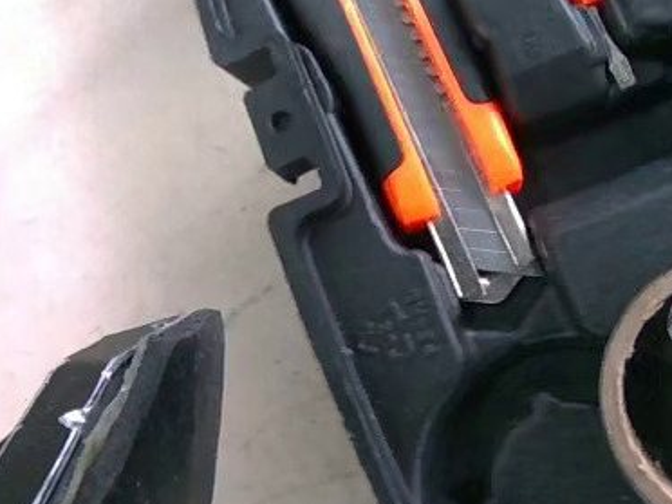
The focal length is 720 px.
camera range to the utility knife @ (403, 58): 15.4 cm
distance from camera to point (593, 205): 14.2 cm
distance point (206, 176) to the utility knife @ (403, 58): 6.2 cm
point (530, 98) or point (206, 176) nearer camera: point (530, 98)
range point (156, 197) to point (530, 98): 9.9 cm
depth at point (465, 376): 14.0 cm
